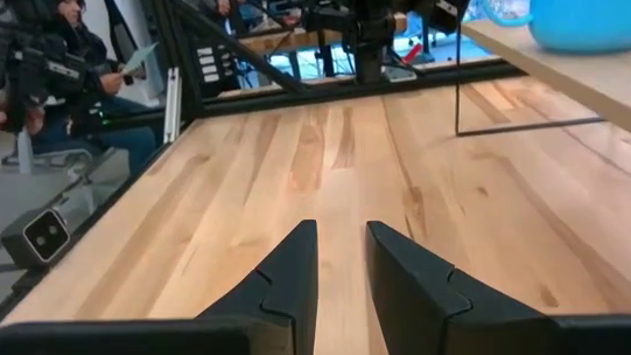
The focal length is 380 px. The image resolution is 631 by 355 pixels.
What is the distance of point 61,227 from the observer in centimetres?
40.7

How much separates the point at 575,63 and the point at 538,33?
4.3 centimetres

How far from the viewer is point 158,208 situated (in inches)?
18.60

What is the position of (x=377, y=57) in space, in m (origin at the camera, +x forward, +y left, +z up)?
(0.704, -0.115, 0.223)

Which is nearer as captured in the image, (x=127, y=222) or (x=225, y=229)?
(x=225, y=229)

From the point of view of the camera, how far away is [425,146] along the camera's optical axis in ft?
1.663

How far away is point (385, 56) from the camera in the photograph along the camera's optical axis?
0.723 m

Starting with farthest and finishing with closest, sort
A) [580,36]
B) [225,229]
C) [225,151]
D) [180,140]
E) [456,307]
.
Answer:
1. [180,140]
2. [225,151]
3. [225,229]
4. [580,36]
5. [456,307]

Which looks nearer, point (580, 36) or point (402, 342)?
point (402, 342)

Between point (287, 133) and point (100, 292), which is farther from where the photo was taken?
point (287, 133)

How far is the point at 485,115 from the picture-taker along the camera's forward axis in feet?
1.859

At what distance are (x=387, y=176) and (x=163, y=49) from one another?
518 millimetres

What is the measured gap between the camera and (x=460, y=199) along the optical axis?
0.391 meters

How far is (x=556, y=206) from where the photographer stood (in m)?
0.358

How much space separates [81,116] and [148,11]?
28.1 cm

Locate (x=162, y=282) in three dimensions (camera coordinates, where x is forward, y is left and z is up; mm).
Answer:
(351, 142, -97)

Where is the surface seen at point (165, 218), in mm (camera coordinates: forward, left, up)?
(450, 179, -49)

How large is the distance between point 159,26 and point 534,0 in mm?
638

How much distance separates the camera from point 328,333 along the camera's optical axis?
0.899ft

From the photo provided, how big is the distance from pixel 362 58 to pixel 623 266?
0.535 m

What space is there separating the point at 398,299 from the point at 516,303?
0.025m

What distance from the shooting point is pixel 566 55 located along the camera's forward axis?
26.7 cm

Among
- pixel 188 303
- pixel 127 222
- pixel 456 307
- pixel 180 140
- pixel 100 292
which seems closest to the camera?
pixel 456 307
